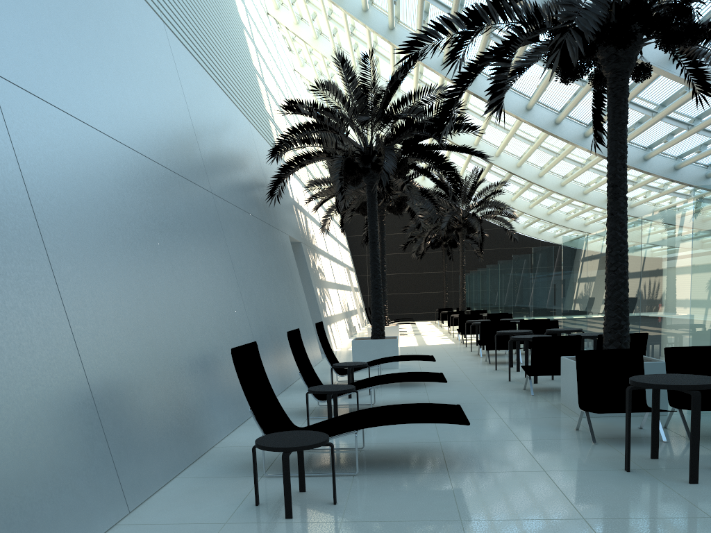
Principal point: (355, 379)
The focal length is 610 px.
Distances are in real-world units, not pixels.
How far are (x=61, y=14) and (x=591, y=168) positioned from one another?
64.5 ft

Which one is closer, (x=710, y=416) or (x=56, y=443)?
(x=56, y=443)

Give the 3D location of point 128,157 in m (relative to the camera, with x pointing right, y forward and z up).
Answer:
(-2.35, 6.27, 2.29)

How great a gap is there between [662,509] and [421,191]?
15612 mm

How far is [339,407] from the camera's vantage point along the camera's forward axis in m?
8.73

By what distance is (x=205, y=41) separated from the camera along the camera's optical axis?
37.5 ft

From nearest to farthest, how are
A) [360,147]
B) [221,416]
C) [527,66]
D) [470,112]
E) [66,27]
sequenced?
[66,27] < [221,416] < [527,66] < [360,147] < [470,112]

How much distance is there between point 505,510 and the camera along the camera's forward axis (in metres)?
4.30

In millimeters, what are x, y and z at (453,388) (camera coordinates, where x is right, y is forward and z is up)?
(1628, 10032, -153)

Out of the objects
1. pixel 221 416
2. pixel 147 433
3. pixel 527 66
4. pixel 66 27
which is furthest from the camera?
pixel 527 66

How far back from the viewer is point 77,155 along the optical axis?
17.0 ft

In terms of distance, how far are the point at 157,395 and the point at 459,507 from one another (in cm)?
291

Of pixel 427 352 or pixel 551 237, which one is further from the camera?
pixel 551 237

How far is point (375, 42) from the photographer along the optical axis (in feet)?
69.7

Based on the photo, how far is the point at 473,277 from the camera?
1155 inches

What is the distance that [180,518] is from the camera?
440 centimetres

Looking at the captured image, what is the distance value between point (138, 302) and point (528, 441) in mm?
4079

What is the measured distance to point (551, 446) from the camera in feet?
19.7

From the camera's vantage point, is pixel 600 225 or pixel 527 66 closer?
pixel 527 66

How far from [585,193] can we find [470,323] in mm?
10427

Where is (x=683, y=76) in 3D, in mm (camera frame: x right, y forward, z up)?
(6642, 12256, 6126)

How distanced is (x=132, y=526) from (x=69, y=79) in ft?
13.1

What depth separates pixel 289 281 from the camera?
1383cm
